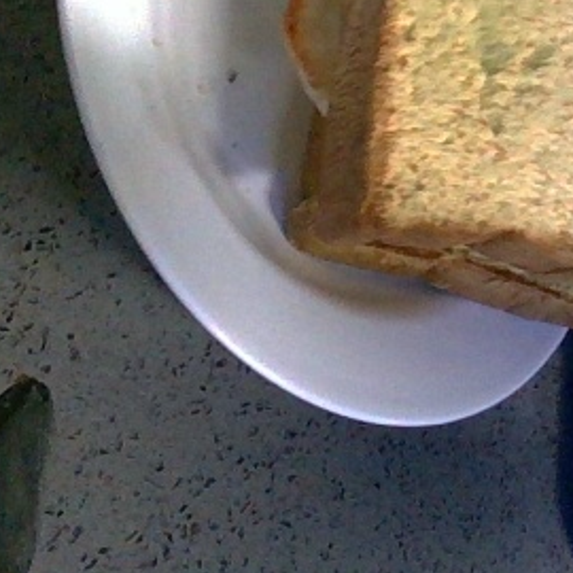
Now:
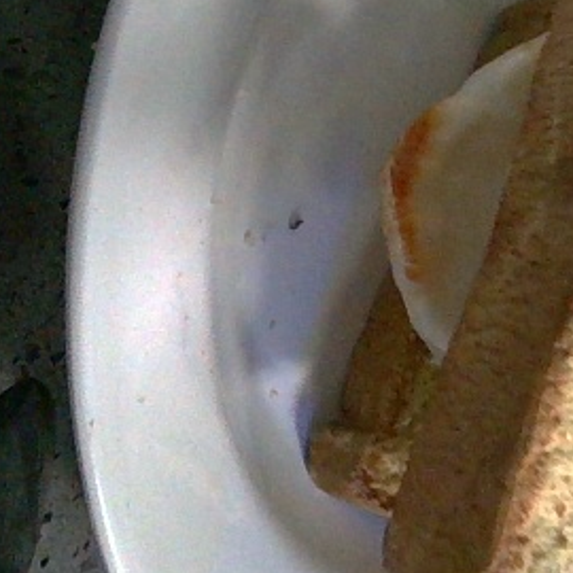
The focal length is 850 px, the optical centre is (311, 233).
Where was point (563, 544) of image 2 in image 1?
[422, 189]
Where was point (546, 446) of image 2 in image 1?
[388, 127]
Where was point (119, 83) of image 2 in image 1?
out of view
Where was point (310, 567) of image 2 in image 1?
[295, 284]
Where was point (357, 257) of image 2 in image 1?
[286, 96]
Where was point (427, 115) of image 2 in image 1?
out of view
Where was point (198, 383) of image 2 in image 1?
[173, 148]
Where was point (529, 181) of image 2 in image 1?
out of view
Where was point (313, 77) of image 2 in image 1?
out of view
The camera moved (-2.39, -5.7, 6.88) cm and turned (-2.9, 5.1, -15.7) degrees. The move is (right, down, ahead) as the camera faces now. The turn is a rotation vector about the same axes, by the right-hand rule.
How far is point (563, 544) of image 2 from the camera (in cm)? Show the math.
Same point in image 1: (422, 189)
Lens distortion: small
With the camera's turn undone = (422, 189) rotated by (2.9, -5.1, 15.7) degrees = (360, 168)
Shift in y = 168 - 544 = -376 px
Pixels from centre = 168 - 233 = -65 px
Depth = (focal length * move down - pixels from centre * move ahead) / shift = (850 * (-5.7) - (-65) * 6.88) / (-376) = (-4845 - (-447.2)) / (-376) = -4397.8 / (-376) = 11.7 cm
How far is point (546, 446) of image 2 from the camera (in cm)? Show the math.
Same point in image 1: (388, 127)
Lens distortion: small
With the camera's turn undone = (388, 127) rotated by (2.9, -5.1, 15.7) degrees = (345, 99)
Shift in y = 99 - 446 = -347 px
Pixels from centre = 99 - 233 = -134 px
Depth = (focal length * move down - pixels from centre * move ahead) / shift = (850 * (-5.7) - (-134) * 6.88) / (-347) = (-4845 - (-921.92)) / (-347) = -3923.08 / (-347) = 11.3 cm
